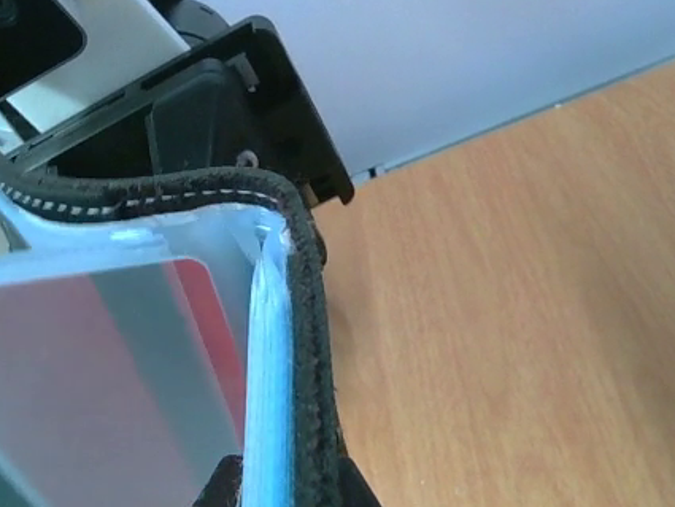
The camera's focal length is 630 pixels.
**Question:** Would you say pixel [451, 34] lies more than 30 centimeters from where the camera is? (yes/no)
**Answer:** yes

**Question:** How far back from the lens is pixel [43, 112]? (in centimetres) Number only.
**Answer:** 17.4

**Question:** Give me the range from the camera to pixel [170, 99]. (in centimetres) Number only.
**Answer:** 15.5

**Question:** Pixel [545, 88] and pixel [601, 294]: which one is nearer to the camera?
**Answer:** pixel [601, 294]

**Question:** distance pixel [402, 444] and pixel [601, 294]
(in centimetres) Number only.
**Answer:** 18.5

